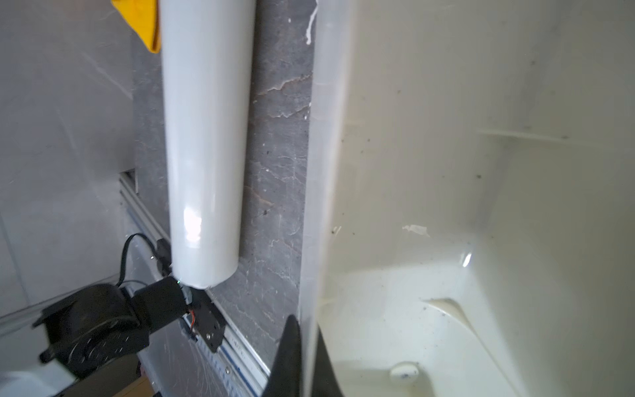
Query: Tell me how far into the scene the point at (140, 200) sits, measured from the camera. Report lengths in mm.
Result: 444
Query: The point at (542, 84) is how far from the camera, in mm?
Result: 101
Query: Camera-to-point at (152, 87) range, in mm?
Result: 324
